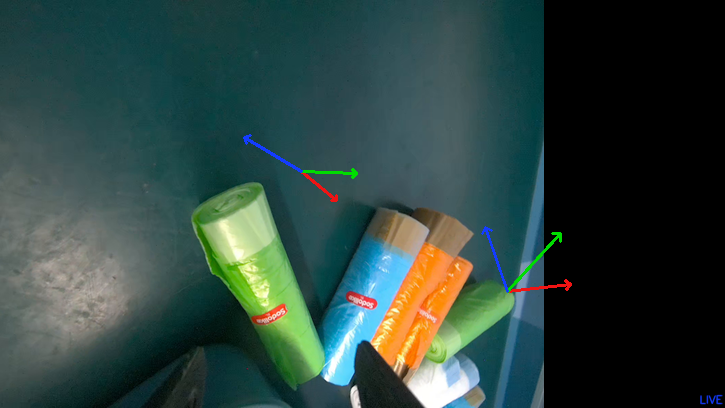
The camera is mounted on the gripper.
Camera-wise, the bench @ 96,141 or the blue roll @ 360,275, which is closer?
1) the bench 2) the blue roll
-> 1
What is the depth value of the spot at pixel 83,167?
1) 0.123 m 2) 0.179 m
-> 1
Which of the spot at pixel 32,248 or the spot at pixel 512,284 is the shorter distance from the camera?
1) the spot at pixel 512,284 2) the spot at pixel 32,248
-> 2
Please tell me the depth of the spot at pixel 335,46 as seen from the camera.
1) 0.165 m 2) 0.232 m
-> 1
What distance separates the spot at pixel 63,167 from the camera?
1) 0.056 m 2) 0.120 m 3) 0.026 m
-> 2
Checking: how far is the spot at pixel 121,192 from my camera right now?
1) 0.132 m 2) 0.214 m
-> 1
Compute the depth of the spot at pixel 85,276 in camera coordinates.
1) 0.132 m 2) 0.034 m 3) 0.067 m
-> 1
